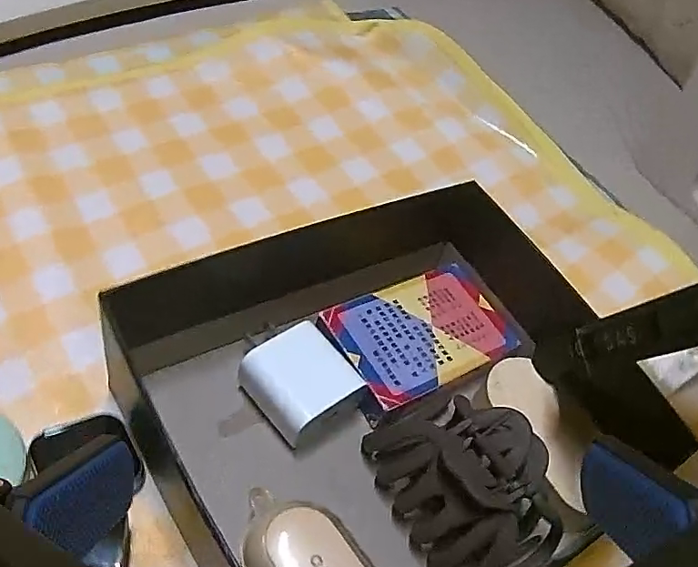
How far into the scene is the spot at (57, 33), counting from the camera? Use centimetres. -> Approx. 47.2 centimeters
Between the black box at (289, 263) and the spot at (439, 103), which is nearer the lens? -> The black box at (289, 263)
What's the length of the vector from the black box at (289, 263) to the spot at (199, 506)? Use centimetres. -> Approx. 12.7 centimeters
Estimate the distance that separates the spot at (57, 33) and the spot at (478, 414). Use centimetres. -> Approx. 42.5 centimeters
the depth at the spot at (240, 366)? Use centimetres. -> Approx. 29.3 centimeters
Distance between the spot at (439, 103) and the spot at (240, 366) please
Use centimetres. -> Approx. 26.2 centimeters
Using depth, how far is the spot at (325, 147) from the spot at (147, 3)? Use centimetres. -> Approx. 22.1 centimeters
